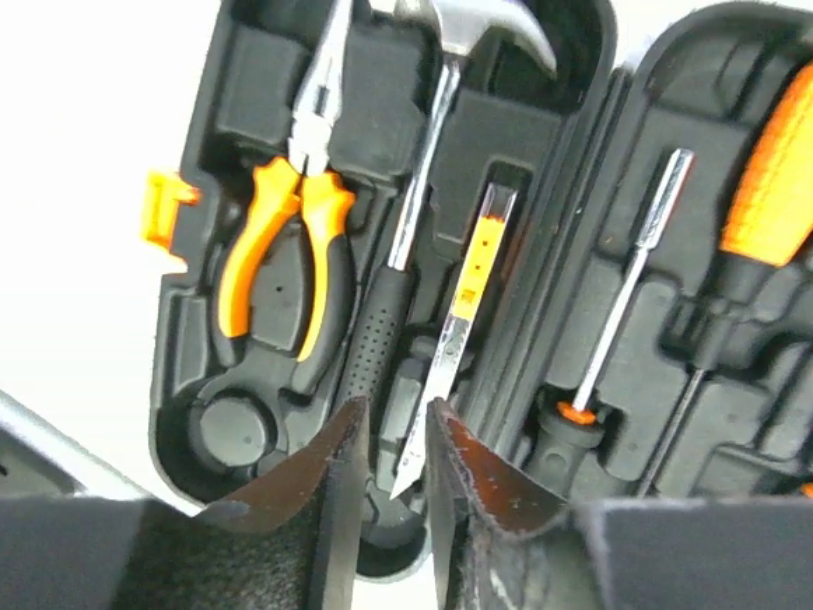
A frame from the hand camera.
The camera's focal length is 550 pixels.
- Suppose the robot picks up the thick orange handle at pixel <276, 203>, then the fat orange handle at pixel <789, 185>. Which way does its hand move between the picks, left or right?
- right
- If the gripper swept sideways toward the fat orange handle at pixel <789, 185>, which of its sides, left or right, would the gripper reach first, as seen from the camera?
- left
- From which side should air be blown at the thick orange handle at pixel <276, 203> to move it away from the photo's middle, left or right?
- right
